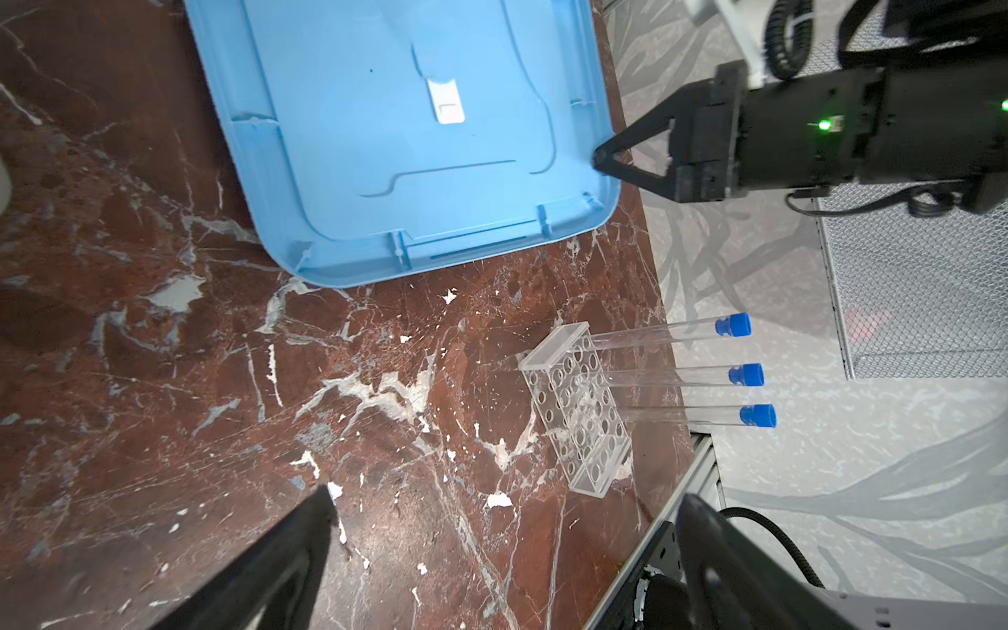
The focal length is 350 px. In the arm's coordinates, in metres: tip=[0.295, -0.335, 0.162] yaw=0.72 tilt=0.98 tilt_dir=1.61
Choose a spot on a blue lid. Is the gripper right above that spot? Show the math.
Blue lid: at (408, 137)
Where the gripper would land: (314, 459)
Gap right in the image ≈ 0.025 m
Gap up in the image ≈ 0.189 m
Image right, in the arm's axes = (cos(yaw), sin(yaw)) = (cos(0.72), sin(0.72)) = (0.752, 0.659)
Image up, in the arm's axes = (-sin(yaw), cos(yaw)) = (-0.659, 0.752)
Move = gap right × image right + gap up × image up = 0.025 × (0.752, 0.659) + 0.189 × (-0.659, 0.752) = (-0.106, 0.159) m
New position = tip + move = (0.295, -0.335) + (-0.106, 0.159) = (0.189, -0.176) m
Distance to move = √((-0.106)² + 0.159²) = 0.191 m
Lined up (within 0.02 m)? 0.191 ≥ 0.02, so no
